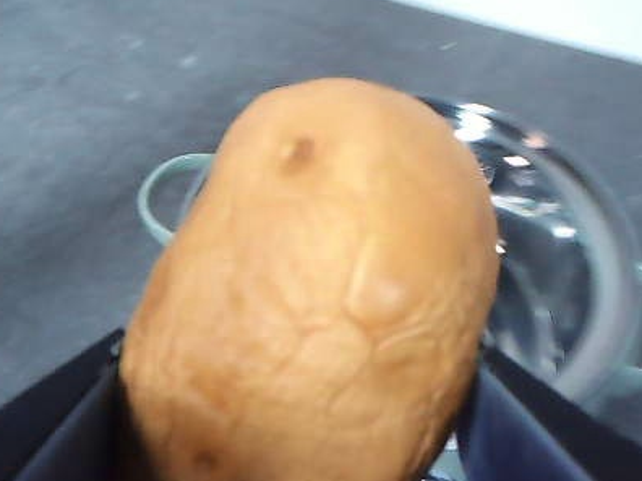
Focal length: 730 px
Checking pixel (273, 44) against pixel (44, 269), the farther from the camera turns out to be pixel (273, 44).
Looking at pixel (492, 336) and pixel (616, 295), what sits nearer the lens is pixel (616, 295).
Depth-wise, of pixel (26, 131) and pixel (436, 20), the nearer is pixel (26, 131).
